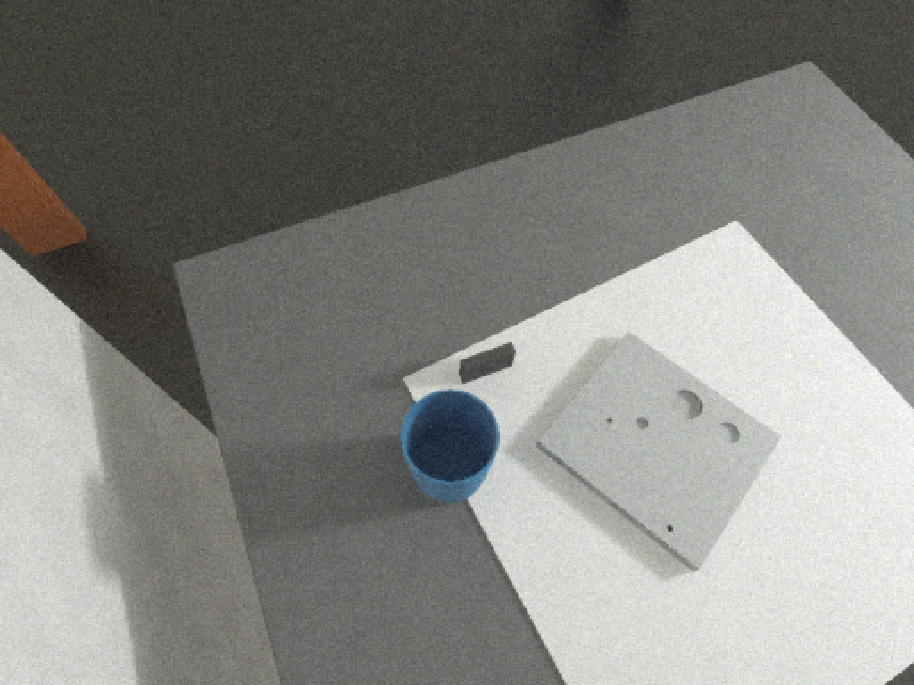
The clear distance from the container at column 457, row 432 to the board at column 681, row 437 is 49 millimetres.
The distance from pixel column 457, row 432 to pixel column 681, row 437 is 210 millimetres.
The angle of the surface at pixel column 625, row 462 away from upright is 90 deg.
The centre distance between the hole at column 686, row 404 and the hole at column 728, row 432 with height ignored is 45 millimetres.
